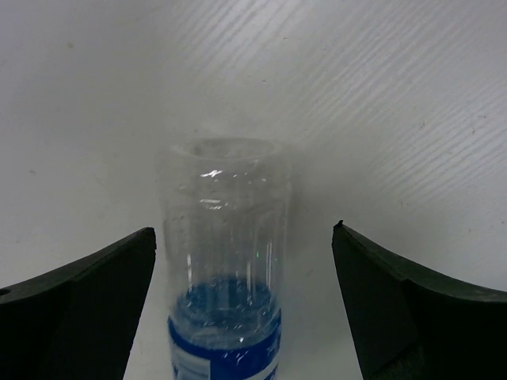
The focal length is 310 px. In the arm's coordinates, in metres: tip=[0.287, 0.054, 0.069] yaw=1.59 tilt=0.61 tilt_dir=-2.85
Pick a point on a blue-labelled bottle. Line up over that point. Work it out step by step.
Blue-labelled bottle: pixel (226, 195)
Spot straight below the gripper: (260, 202)
Offset right in the image ≈ -0.021 m
Offset up in the image ≈ 0.003 m
Image right, in the arm's axes = (cos(yaw), sin(yaw)) = (cos(1.59), sin(1.59)) = (-0.019, 1.000)
Image up, in the arm's axes = (-sin(yaw), cos(yaw)) = (-1.000, -0.019)
Move = offset right × image right + offset up × image up = -0.021 × (-0.019, 1.000) + 0.003 × (-1.000, -0.019) = (-0.003, -0.021) m
New position = tip + move = (0.287, 0.054) + (-0.003, -0.021) = (0.284, 0.033) m
Distance to move = √((-0.003)² + (-0.021)²) = 0.021 m
Lined up already (within 0.02 m)? 0.021 ≥ 0.02, so no
